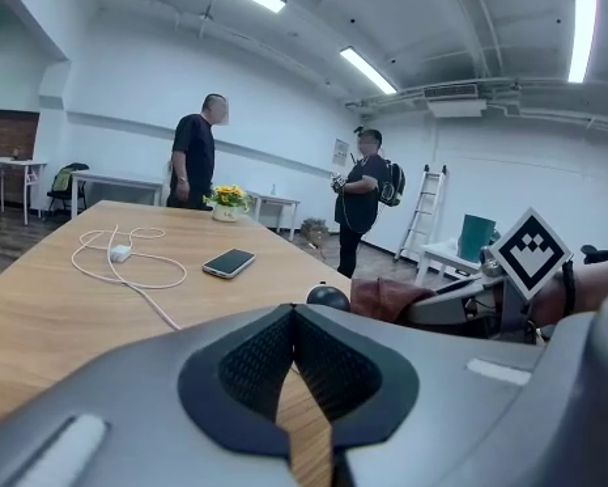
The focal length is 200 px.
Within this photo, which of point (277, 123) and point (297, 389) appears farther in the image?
point (277, 123)

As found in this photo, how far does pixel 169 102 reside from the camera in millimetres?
1978

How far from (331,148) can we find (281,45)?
2270 mm

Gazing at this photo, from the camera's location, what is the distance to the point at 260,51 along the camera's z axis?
225.8 centimetres

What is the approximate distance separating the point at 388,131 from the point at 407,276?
122.56 inches

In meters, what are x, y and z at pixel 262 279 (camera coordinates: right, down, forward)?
(-0.099, 0.087, 0.470)

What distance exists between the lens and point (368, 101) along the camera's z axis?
11.169 ft

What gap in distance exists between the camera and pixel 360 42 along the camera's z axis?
2.014 meters

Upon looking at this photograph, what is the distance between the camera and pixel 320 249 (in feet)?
11.408

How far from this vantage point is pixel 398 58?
2.203m

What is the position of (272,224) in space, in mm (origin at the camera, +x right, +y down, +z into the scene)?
(-613, -365, 3820)

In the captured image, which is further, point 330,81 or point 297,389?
point 330,81

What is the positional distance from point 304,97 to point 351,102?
116.0cm

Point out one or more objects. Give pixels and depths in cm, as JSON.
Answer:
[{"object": "cloth", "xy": [390, 299], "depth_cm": 24.3}]

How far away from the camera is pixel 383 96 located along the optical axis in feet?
10.313

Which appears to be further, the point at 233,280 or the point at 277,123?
the point at 277,123

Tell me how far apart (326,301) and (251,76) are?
364.5 centimetres

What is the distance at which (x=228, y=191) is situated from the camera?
864mm
